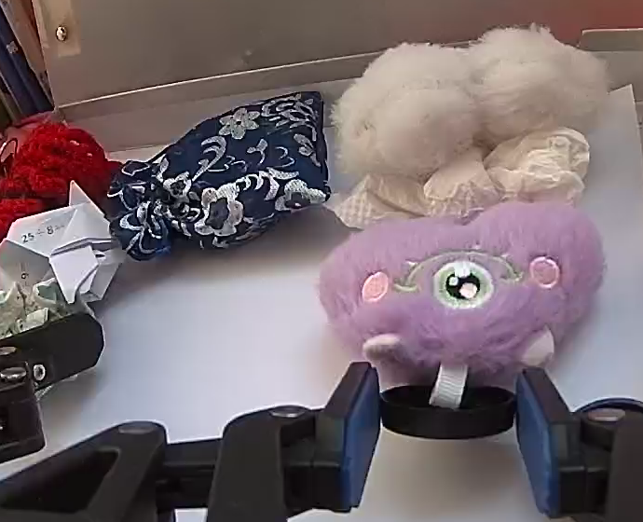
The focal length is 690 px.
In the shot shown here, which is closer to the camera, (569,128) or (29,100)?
(569,128)

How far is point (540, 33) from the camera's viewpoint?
0.198 m

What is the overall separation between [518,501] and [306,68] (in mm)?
199

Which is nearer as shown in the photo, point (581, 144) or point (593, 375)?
point (593, 375)

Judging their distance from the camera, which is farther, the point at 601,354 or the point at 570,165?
the point at 570,165

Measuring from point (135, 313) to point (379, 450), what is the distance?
117 mm

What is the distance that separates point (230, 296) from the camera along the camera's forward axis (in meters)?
0.247

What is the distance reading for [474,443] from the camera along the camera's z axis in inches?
6.92

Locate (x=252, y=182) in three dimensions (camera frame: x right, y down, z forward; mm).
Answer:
(-25, -27, 244)

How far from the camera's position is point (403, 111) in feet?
0.691

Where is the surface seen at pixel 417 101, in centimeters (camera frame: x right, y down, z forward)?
(2.9, -4.9, 20.8)

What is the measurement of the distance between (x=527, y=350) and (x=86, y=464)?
0.372 feet

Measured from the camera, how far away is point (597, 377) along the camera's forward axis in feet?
0.567

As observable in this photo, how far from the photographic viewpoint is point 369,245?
19.4 centimetres

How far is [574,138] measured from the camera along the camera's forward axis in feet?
0.664

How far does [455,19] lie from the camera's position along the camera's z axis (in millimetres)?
272

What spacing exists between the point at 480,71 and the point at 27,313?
0.174 m

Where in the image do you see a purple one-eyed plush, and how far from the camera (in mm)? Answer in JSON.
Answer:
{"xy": [464, 275], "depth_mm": 174}
